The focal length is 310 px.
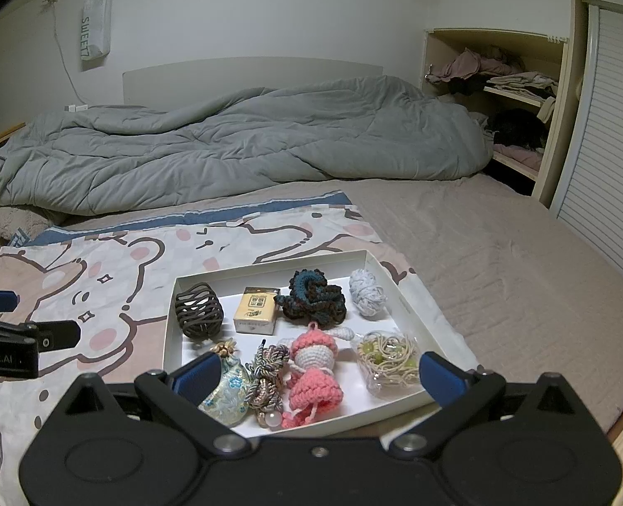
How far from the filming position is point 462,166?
3.201 feet

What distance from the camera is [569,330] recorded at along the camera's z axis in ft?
1.330

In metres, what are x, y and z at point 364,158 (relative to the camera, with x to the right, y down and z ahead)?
(0.159, -0.291, 0.910)

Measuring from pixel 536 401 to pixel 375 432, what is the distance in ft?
0.874

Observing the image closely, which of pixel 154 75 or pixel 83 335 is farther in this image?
pixel 154 75

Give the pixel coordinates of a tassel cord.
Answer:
[268,374]

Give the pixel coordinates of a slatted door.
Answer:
(607,156)

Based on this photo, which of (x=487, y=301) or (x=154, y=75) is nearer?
(x=487, y=301)

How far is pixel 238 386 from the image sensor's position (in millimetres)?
307

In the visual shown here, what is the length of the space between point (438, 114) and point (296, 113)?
1.732ft

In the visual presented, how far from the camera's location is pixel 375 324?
0.425 meters

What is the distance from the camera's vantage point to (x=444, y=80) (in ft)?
3.786

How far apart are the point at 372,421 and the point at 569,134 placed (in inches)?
41.24

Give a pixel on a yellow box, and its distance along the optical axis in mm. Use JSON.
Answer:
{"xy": [256, 310], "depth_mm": 410}

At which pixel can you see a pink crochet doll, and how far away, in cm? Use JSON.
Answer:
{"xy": [314, 374], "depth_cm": 30.1}

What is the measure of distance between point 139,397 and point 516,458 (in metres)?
0.095

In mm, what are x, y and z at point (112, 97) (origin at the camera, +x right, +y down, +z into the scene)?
(-853, -687, 1000)

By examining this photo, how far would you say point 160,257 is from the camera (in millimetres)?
553

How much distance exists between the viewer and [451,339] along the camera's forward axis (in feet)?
1.217

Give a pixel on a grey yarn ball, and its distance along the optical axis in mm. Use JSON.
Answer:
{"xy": [368, 297], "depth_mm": 419}

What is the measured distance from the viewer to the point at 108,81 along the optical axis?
3.139ft

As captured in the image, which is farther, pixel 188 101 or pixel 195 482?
pixel 188 101

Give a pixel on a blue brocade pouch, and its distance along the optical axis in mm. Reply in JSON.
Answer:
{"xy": [227, 390], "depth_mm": 301}
